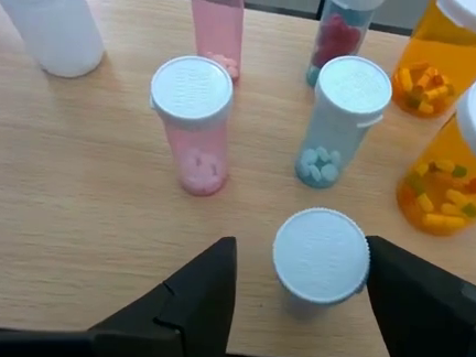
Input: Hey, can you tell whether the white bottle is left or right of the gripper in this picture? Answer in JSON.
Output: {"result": "left"}
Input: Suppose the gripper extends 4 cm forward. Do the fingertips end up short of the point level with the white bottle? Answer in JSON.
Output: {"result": true}
